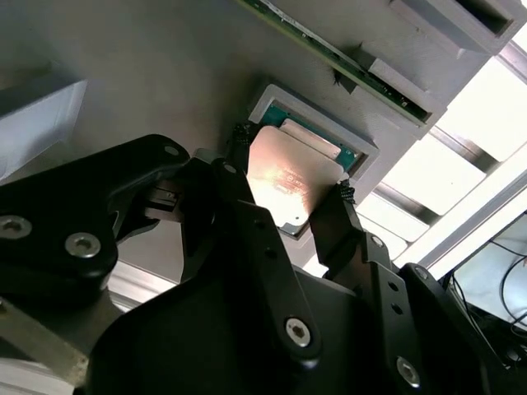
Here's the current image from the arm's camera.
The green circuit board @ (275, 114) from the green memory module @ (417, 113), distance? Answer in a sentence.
distance from the green circuit board @ (275, 114) to the green memory module @ (417, 113) is roughly 5.5 centimetres
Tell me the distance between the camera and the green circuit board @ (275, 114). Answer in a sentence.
Along the camera's viewing axis, the green circuit board @ (275, 114) is 13.5 centimetres out.
